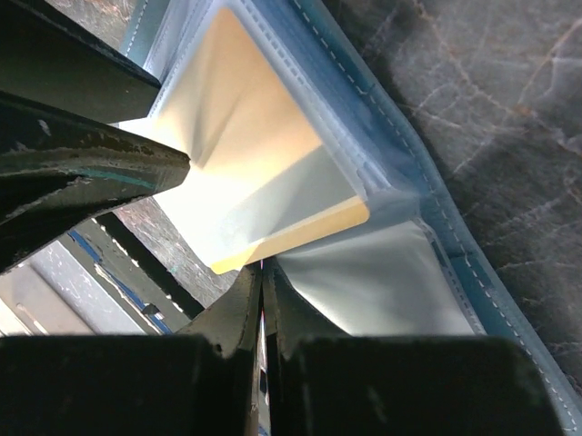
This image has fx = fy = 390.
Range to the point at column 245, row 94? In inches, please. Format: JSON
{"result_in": 3.9}
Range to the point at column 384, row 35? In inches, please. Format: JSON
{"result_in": 3.1}
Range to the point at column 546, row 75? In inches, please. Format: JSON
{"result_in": 2.7}
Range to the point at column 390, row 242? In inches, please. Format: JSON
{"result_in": 4.1}
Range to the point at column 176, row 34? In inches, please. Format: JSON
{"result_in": 4.2}
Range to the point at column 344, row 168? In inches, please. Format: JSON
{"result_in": 3.7}
